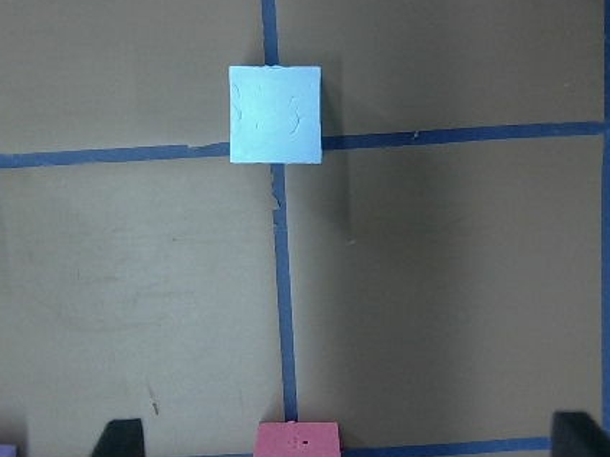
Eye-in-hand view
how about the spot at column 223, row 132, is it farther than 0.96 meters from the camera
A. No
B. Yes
A
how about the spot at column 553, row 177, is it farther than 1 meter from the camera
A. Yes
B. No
B
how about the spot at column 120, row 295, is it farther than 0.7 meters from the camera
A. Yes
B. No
B
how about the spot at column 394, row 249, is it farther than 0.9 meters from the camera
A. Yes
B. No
B
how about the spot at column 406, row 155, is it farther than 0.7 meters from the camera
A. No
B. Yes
A
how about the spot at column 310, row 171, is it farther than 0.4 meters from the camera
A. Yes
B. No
A
